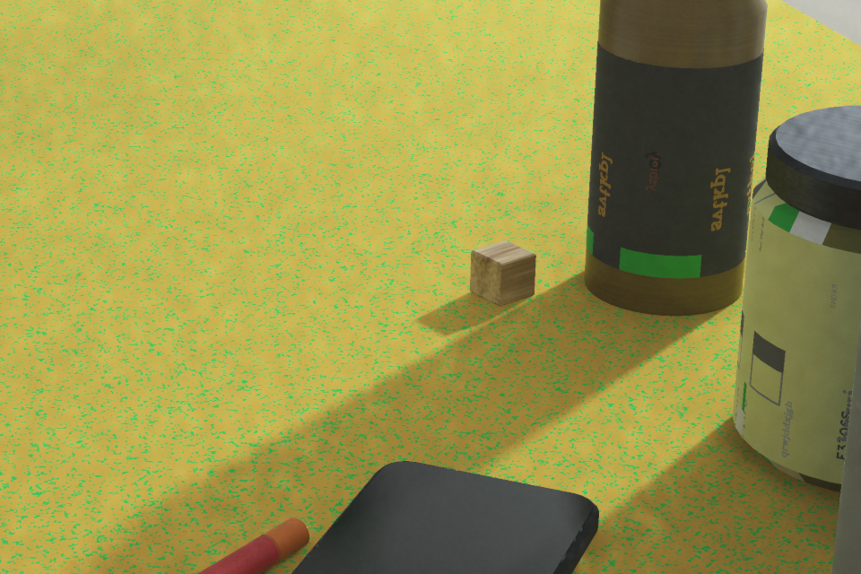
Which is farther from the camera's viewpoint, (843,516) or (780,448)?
(780,448)

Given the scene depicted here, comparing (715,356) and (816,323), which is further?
(715,356)

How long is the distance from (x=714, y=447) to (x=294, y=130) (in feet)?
1.091

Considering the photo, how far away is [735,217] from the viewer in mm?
765

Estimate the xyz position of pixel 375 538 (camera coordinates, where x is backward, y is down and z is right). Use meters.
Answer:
(-0.603, 0.072, -0.016)

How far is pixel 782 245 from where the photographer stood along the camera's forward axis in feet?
2.074

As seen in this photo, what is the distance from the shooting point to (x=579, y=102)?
39.07 inches

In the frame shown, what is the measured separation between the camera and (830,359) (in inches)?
24.83

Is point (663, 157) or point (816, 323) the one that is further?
point (663, 157)

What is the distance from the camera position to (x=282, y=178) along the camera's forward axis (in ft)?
2.925

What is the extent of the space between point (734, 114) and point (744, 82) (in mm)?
12

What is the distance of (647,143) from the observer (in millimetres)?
747

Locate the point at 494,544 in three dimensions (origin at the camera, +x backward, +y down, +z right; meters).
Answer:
(-0.602, 0.073, 0.018)

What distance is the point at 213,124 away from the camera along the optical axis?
95.2cm

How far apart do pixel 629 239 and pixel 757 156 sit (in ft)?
0.608

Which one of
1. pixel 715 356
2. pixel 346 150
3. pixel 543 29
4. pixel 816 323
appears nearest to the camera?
pixel 816 323

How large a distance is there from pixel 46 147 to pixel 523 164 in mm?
207

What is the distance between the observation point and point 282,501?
2.094ft

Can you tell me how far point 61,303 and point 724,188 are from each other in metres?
0.243

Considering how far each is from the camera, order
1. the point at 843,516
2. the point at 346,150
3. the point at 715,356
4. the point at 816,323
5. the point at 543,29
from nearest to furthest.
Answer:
1. the point at 843,516
2. the point at 816,323
3. the point at 715,356
4. the point at 346,150
5. the point at 543,29

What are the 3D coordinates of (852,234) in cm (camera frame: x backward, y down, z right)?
(-61.8, -1.5, 12.3)

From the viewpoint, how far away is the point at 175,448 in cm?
66.8
